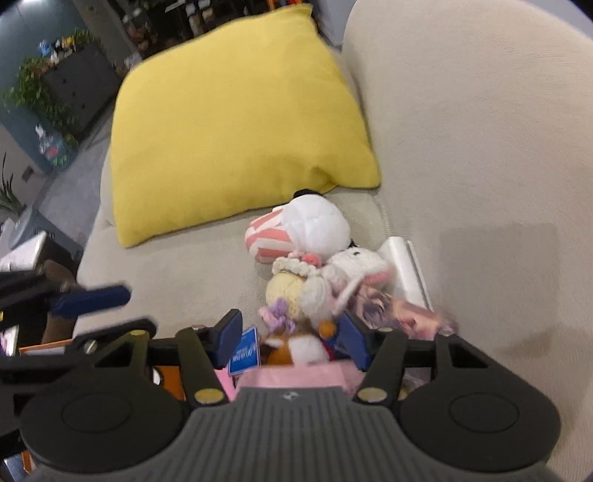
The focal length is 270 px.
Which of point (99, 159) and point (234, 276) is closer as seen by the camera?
point (234, 276)

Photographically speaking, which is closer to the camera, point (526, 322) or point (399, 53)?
point (526, 322)

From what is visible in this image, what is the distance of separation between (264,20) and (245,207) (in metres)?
0.35

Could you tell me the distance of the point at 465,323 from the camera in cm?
18.3

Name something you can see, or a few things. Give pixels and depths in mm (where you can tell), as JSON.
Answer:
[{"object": "beige sofa seat", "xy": [178, 271], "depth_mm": 376}, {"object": "small blue card", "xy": [243, 352]}, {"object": "orange-and-white plush", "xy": [297, 349], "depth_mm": 209}, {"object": "white knitted bunny", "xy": [356, 263], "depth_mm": 245}, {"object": "white flat box", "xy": [404, 267], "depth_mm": 257}, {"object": "shiny patterned packet", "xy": [404, 315], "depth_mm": 204}]

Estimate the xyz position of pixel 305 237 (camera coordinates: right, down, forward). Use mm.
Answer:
(12, -15, 264)

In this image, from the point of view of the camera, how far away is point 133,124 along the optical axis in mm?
378

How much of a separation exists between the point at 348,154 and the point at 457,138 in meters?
0.19

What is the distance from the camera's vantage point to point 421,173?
0.23 m

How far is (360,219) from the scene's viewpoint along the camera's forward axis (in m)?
0.35

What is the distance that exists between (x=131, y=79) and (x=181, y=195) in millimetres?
307

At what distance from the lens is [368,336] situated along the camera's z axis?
0.10 m

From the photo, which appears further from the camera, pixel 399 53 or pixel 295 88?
pixel 295 88

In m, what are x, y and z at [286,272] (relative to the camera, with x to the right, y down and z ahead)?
(-0.006, 0.017, 0.251)

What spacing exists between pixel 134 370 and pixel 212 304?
11.05 inches

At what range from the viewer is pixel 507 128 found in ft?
0.41

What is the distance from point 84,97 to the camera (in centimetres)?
214.3

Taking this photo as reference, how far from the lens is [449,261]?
0.20m
